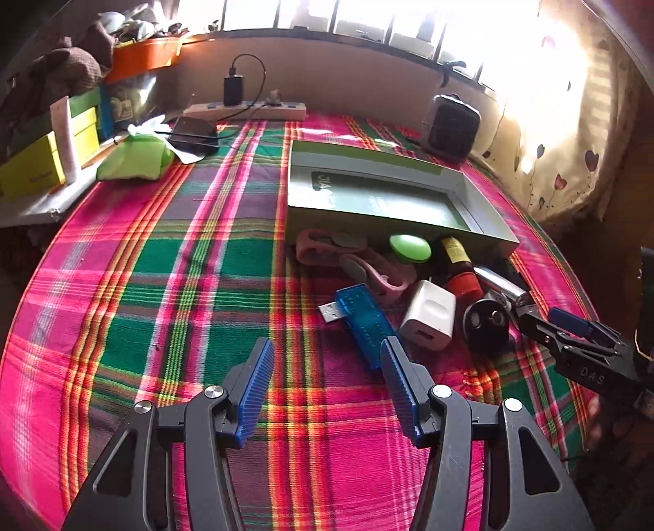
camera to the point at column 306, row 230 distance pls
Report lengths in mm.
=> 177
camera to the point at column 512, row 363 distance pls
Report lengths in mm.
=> 154
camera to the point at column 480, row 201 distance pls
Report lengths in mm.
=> 268
